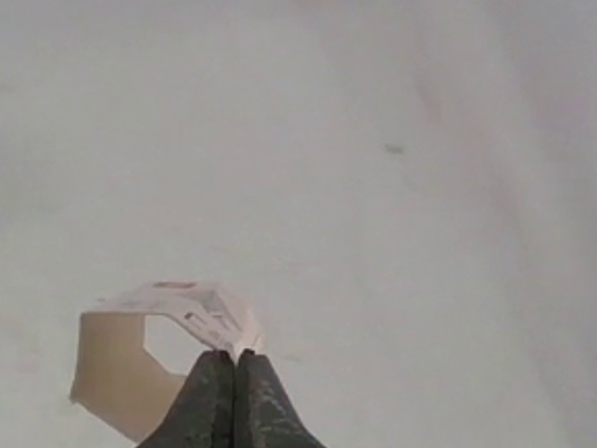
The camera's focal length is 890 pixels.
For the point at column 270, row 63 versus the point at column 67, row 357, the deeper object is the point at column 270, row 63.
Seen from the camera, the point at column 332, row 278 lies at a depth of 0.365m.
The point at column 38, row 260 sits 0.269m from the camera.
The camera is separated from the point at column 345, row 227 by 0.380m.
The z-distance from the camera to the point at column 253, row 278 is 0.333m.
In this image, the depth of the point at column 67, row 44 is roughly 0.303m.
